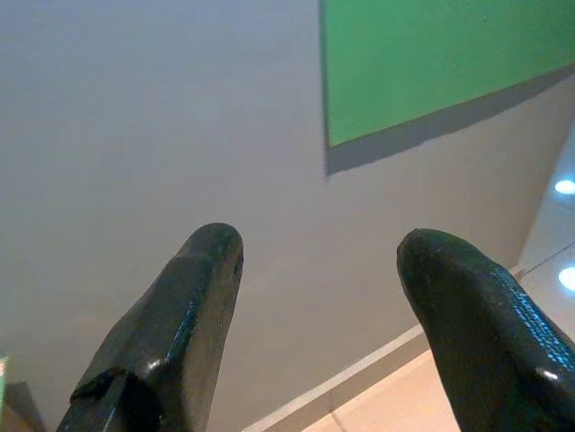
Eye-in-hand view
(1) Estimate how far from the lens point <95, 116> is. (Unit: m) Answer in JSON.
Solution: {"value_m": 0.302}
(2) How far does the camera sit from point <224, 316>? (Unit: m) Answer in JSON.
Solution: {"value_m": 0.086}
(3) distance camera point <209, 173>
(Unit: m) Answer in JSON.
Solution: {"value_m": 0.382}
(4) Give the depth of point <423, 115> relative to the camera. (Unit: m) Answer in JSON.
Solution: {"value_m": 0.481}
